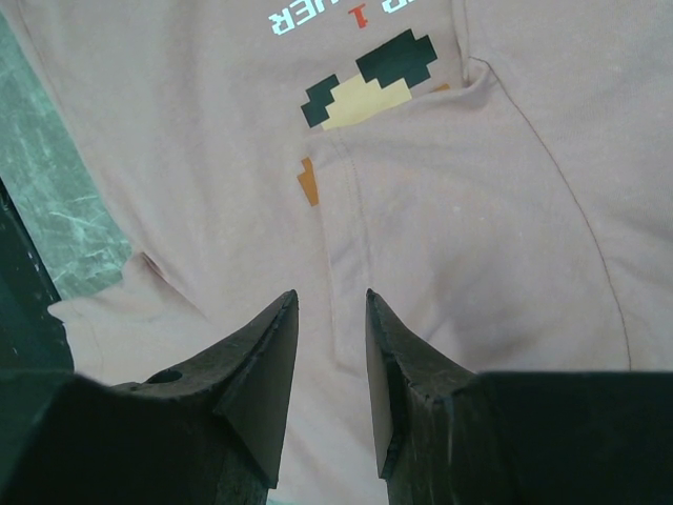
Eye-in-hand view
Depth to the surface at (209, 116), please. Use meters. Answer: 0.264m
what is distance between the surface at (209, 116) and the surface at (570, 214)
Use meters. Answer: 0.225m
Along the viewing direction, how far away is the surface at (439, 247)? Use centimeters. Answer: 25.2cm
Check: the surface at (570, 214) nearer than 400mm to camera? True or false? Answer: True
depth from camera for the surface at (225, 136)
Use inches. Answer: 10.4in
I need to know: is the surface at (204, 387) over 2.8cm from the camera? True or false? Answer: True
